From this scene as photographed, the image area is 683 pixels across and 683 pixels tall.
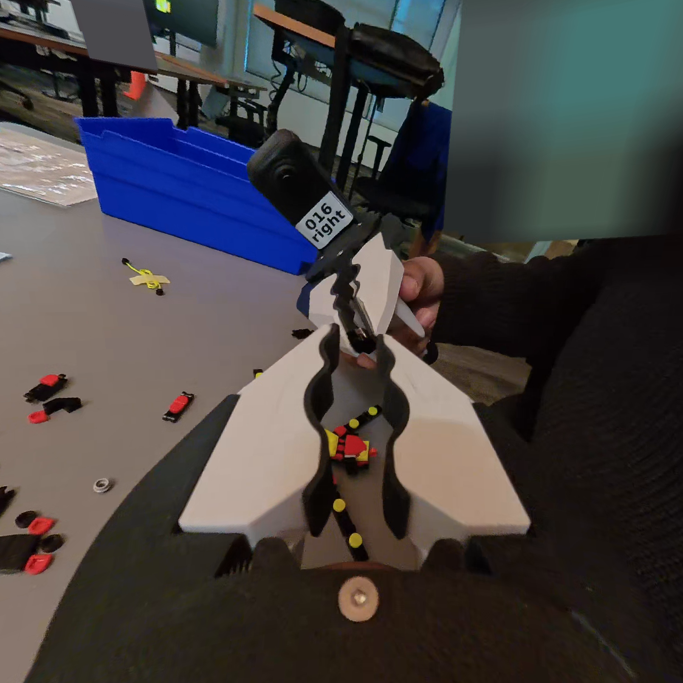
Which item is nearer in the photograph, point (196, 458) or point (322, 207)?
point (196, 458)

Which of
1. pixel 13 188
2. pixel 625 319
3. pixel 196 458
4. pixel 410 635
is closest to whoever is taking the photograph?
pixel 410 635

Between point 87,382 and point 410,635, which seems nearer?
point 410,635

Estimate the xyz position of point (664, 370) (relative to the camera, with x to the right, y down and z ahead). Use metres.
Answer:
(0.168, 0.015, 0.165)

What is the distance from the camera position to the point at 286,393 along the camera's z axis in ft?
0.320

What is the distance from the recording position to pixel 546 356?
1.109 feet

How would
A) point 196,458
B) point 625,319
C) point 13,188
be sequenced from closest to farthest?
point 196,458
point 625,319
point 13,188

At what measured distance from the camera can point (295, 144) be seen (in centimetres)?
24.4

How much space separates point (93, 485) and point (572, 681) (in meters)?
0.232

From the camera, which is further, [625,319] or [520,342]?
[520,342]

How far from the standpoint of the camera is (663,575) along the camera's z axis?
0.439 ft

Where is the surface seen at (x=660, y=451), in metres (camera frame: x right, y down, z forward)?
(0.160, 0.055, 0.156)

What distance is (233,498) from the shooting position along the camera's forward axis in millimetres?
68

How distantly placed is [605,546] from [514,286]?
0.993ft

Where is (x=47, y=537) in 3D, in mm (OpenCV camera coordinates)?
(-143, 96, 171)

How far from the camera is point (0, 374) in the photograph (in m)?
0.245

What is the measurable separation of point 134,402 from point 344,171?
2683mm

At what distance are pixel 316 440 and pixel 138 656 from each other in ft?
0.150

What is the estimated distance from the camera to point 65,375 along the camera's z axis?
251 mm

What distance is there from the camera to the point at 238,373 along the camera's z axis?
0.305 m

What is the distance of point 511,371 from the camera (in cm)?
193.0

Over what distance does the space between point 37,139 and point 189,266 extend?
0.461 metres

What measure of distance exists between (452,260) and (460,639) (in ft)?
1.022
